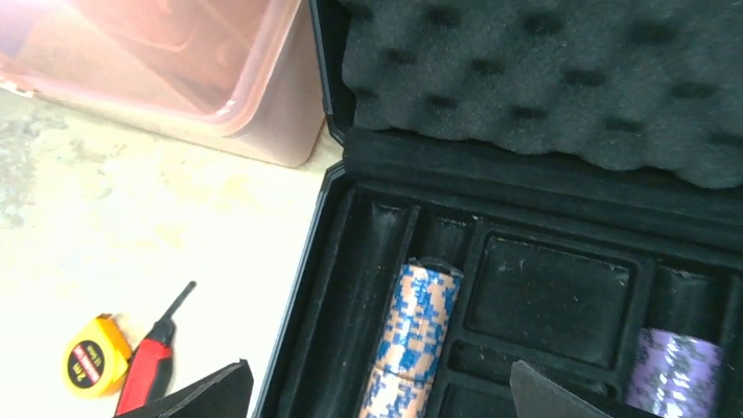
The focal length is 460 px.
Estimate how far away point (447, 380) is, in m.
0.291
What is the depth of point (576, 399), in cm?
9.8
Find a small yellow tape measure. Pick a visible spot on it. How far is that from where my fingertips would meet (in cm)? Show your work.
Where the fingertips would meet: at (381, 366), depth: about 14.6 cm
Small yellow tape measure: at (98, 350), depth: about 37.1 cm
Forward = object depth - fingertip depth = 37.1 - 14.6 = 22.5 cm
Right of the fingertips: about -23.7 cm
Down from the fingertips: about 4.4 cm
Distance = sqrt(forward^2 + right^2 + down^2) = sqrt(22.5^2 + (-23.7)^2 + 4.4^2) = 33.0 cm
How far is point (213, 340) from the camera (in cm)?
36.8
